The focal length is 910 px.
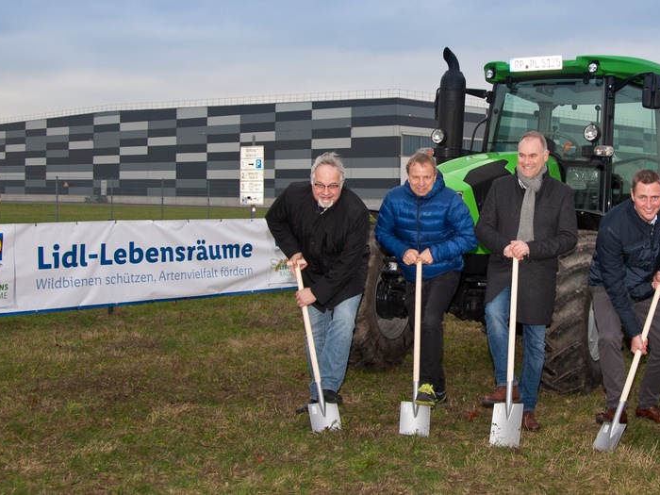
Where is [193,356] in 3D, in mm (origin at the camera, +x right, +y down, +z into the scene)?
(-1240, 995, 8253)

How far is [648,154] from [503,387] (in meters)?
3.71

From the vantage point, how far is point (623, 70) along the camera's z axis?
7944 millimetres

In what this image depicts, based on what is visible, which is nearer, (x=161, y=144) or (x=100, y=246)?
(x=100, y=246)

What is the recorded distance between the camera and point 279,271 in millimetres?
13747

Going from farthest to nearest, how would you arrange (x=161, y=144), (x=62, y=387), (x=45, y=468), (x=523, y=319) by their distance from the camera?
(x=161, y=144)
(x=62, y=387)
(x=523, y=319)
(x=45, y=468)

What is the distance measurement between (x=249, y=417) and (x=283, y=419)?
0.22 meters

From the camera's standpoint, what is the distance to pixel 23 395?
6561 millimetres

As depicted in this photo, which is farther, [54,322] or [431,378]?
[54,322]

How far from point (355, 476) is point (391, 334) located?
3.01 meters

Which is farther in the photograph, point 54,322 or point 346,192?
point 54,322

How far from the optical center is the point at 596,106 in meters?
7.98

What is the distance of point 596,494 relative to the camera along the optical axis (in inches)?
178

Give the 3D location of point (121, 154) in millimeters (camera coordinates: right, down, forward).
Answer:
(-17517, -7829, 76053)

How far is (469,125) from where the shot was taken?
5469 cm

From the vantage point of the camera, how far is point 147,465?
4910 mm

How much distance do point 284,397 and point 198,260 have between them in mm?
6100

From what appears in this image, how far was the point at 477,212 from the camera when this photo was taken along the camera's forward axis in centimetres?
699

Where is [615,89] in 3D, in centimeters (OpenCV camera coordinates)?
(249, -138, 794)

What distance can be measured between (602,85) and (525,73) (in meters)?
0.69

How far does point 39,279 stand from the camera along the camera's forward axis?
35.2ft

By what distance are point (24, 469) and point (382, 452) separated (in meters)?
1.96

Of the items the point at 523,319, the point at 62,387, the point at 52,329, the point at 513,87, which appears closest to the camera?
the point at 523,319
